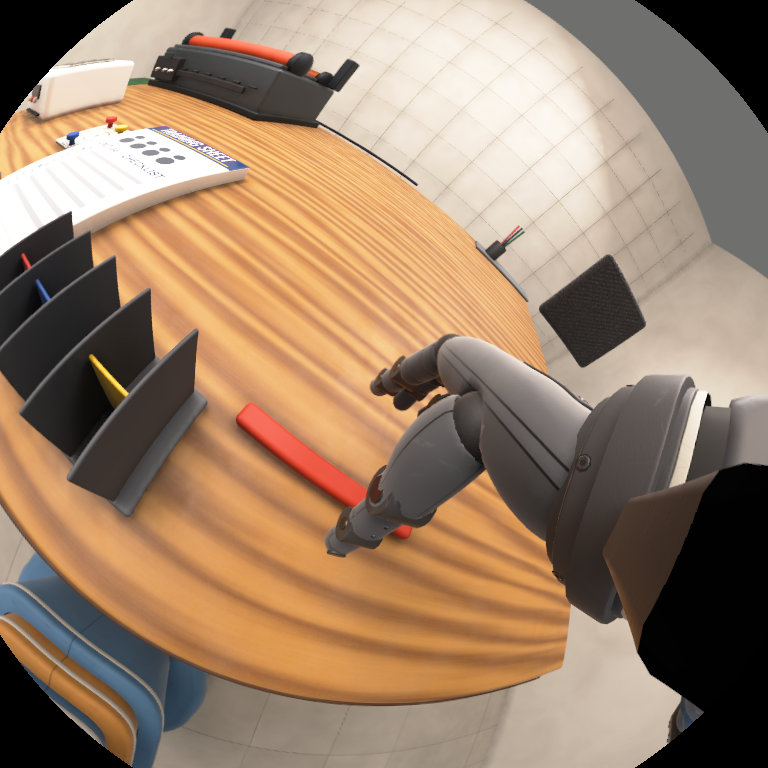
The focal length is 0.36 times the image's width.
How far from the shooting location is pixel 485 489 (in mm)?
331

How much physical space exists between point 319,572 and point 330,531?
0.079 m

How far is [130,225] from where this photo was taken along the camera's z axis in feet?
0.621

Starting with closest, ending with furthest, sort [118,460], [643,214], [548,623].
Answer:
[118,460], [548,623], [643,214]

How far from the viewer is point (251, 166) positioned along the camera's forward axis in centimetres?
39.5

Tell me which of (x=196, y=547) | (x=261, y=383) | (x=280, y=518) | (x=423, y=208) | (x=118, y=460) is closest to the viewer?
(x=118, y=460)

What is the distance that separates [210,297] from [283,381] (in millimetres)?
117

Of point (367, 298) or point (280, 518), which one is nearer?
point (280, 518)

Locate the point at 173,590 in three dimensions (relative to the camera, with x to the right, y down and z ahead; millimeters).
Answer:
(-136, 133, 105)

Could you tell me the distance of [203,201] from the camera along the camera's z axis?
27.7cm

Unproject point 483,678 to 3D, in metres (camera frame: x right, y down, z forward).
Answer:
(0.116, 0.342, 0.173)

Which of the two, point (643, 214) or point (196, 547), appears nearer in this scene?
point (196, 547)

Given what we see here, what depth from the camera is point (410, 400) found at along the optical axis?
21.3 centimetres

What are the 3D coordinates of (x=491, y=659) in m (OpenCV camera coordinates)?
(0.128, 0.329, 0.193)

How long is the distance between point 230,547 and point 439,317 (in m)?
0.461

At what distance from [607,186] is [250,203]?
7.861ft

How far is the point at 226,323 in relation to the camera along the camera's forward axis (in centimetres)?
22.8

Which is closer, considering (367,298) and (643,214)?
(367,298)

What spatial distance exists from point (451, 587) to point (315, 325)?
0.319m

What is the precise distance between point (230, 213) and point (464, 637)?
1.983 feet

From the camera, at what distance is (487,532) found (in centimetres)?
29.5

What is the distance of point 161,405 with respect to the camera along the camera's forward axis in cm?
12.7

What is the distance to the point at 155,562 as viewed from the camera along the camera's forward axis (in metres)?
0.108
